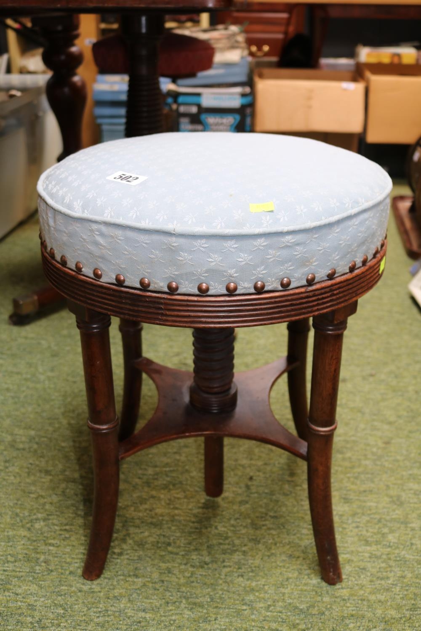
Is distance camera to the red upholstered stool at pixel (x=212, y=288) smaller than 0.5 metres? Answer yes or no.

No

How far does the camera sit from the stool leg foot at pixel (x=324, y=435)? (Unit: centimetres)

125.3 centimetres

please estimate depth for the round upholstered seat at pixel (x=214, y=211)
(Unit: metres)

1.049 metres

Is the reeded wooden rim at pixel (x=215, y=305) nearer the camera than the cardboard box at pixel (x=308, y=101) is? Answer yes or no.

Yes

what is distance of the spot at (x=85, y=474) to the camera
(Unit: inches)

60.4 inches

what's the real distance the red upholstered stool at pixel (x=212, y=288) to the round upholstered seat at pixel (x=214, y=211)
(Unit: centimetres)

8.2 centimetres

